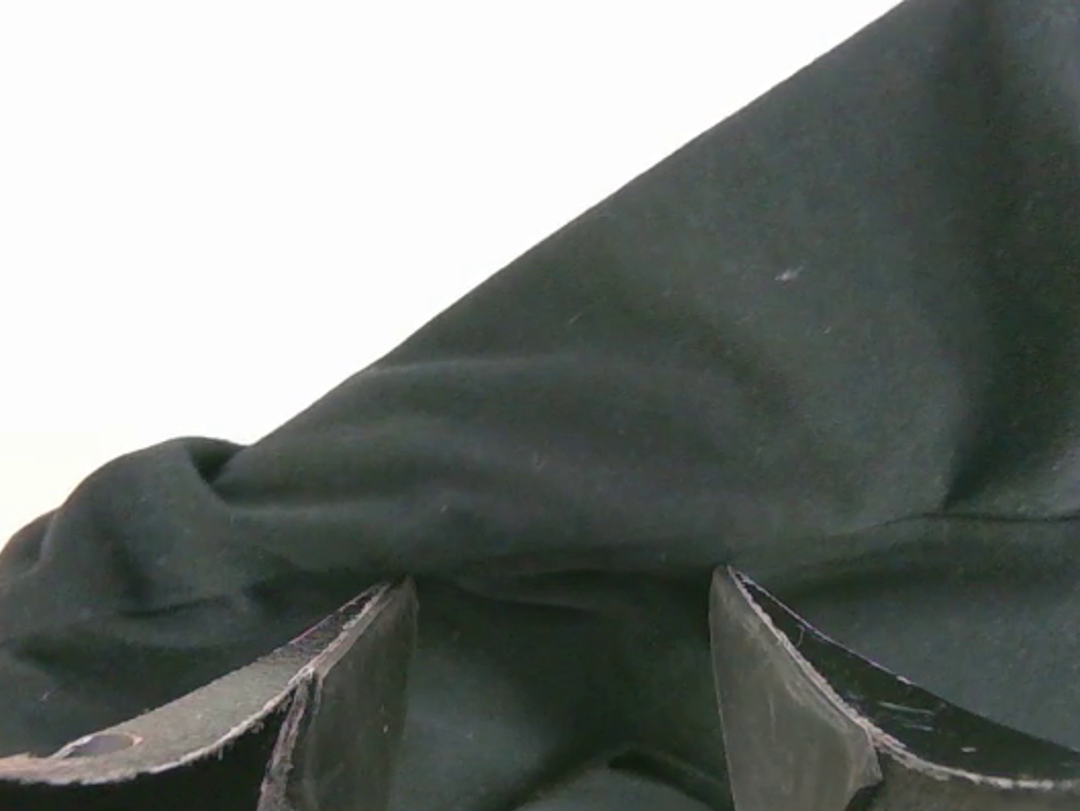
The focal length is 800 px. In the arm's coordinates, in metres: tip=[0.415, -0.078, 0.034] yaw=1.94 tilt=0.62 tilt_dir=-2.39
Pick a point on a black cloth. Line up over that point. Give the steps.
Black cloth: at (872, 356)
Going straight down, the gripper lands at: (560, 593)
Gap right in the image ~ 0.051 m
Gap up in the image ~ 0.046 m
Image right, in the arm's axes = (cos(yaw), sin(yaw)) = (cos(1.94), sin(1.94)) = (-0.361, 0.933)
Image up, in the arm's axes = (-sin(yaw), cos(yaw)) = (-0.933, -0.361)
Move = gap right * image right + gap up * image up = 0.051 * (-0.361, 0.933) + 0.046 * (-0.933, -0.361) = (-0.061, 0.031) m
Target = tip + move = (0.415, -0.078) + (-0.061, 0.031) = (0.354, -0.047) m
Distance to move = sqrt((-0.061)**2 + 0.031**2) = 0.068 m
Lined up before moving (within 0.02 m)? 0.068 >= 0.02, so no
